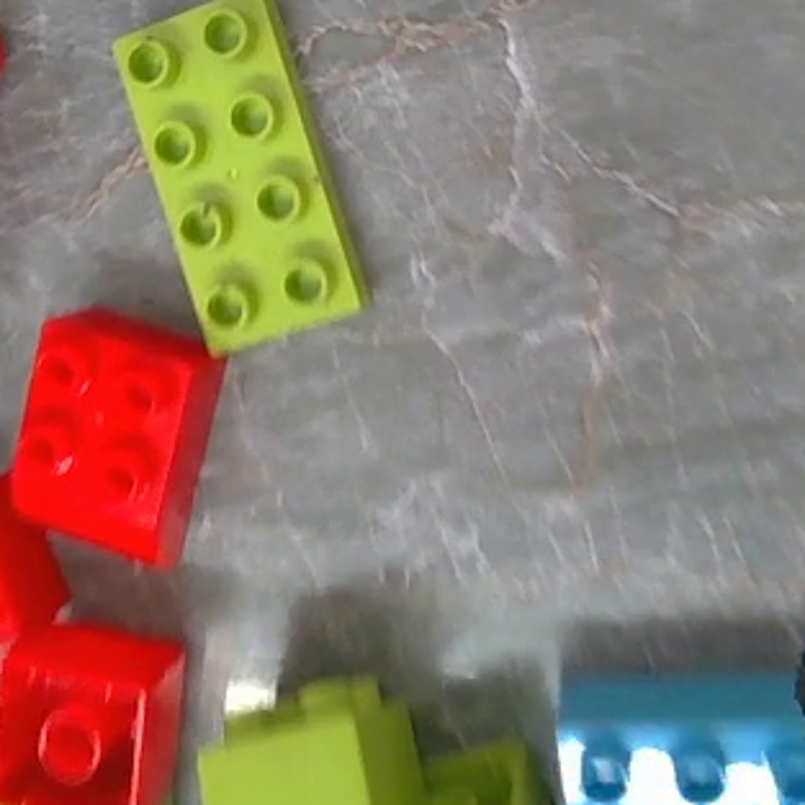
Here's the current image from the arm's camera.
### If the lime green lego at (x=212, y=88) were slid to the green square lego at (x=315, y=775), which way would it move in the image, down or up?
down

### Is the lime green lego at (x=212, y=88) narrow enough to fit in a gripper that opens to 5 cm?
yes

